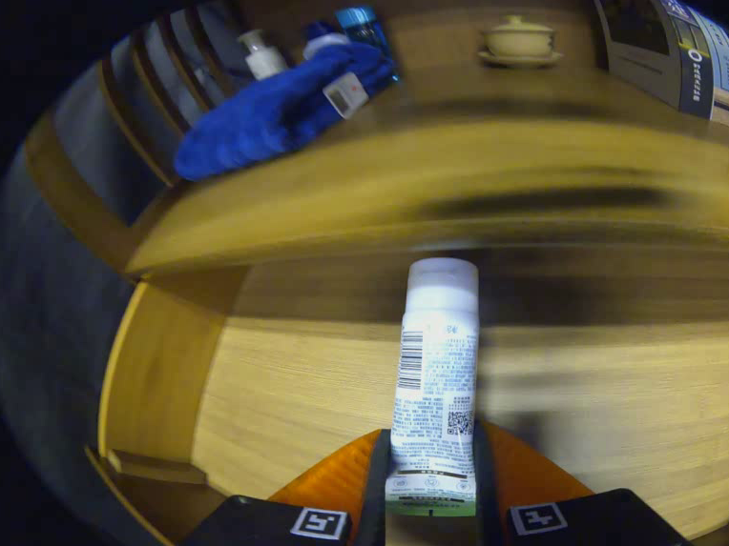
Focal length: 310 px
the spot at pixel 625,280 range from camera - 135 millimetres
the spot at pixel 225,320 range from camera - 255 millimetres
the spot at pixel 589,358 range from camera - 123 millimetres
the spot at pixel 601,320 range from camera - 130 millimetres
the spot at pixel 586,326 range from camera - 133 millimetres
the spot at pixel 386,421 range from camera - 151 millimetres
